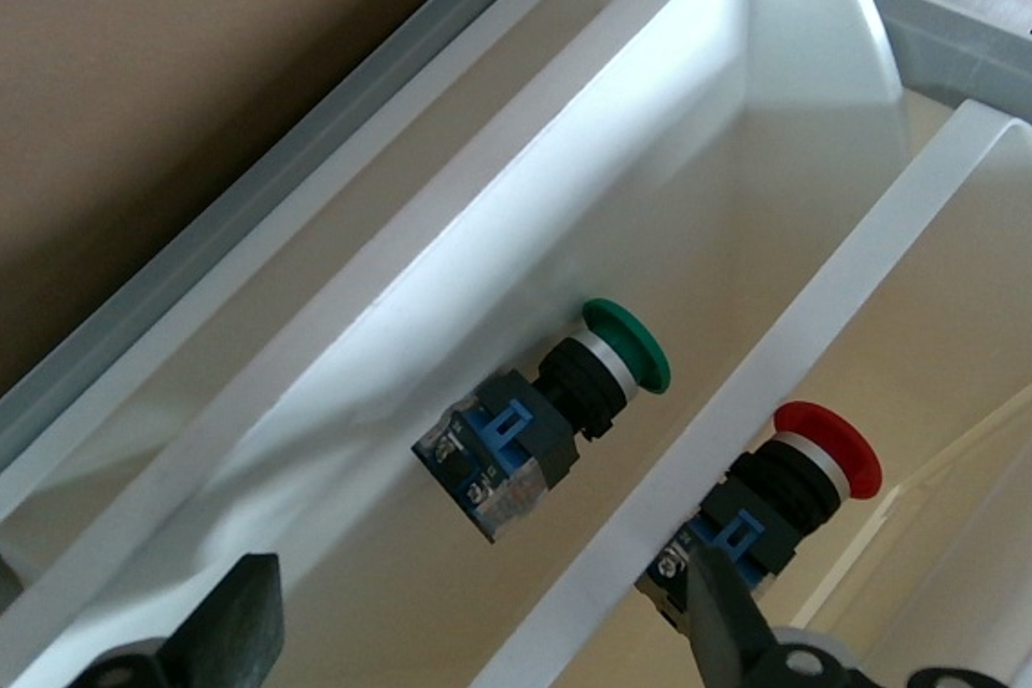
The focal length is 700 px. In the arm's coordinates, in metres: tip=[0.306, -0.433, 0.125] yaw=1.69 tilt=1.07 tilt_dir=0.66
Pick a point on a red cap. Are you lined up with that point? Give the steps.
Red cap: at (806, 419)
Going straight down, the gripper lands at: (382, 453)
Gap right in the picture ≈ 0.105 m
Gap up in the picture ≈ -0.029 m, after correcting for the viewing angle (in raw pixels, the point is above the landing spot)
Picture right, in the arm's axes = (cos(yaw), sin(yaw)) = (cos(1.69), sin(1.69)) = (-0.119, 0.993)
Picture up, in the arm's axes = (-sin(yaw), cos(yaw)) = (-0.993, -0.119)
Move = gap right · picture right + gap up · picture up = 0.105 · (-0.119, 0.993) + (-0.029) · (-0.993, -0.119) = (0.016, 0.108) m
Goal = tip + move = (0.306, -0.433) + (0.016, 0.108) = (0.322, -0.325) m
Distance to move = √(0.016² + 0.108²) = 0.109 m
Lined up (within 0.02 m)? 0.109 ≥ 0.02, so no
